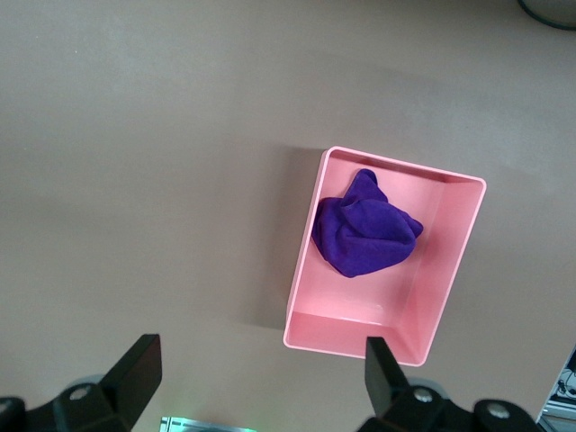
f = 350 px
spatial distance the surface at (139, 309) to the surface at (217, 99): 397 millimetres
sensor-to-surface at (86, 247) distance: 599 millimetres
the surface at (217, 99) depth value: 552 millimetres
sensor-to-surface at (544, 391) distance: 719 millimetres
farther from lens, the surface at (306, 333) or the surface at (344, 149): the surface at (306, 333)
range to the surface at (139, 309): 633 millimetres
depth to the surface at (461, 141): 587 millimetres
spatial distance the surface at (306, 333) to the surface at (544, 391): 544 millimetres
